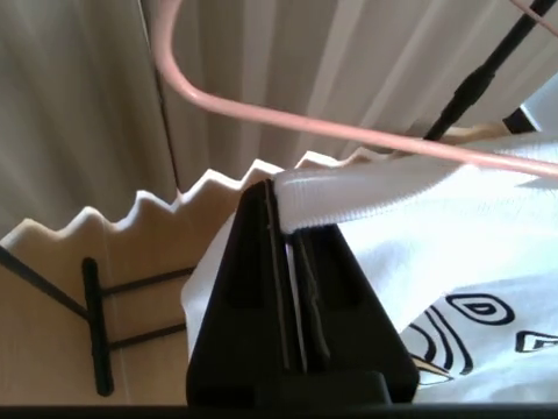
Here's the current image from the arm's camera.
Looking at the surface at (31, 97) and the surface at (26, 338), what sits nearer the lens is the surface at (31, 97).
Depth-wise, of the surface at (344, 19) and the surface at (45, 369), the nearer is the surface at (344, 19).
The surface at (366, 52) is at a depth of 87 centimetres.
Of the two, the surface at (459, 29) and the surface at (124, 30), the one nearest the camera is the surface at (124, 30).
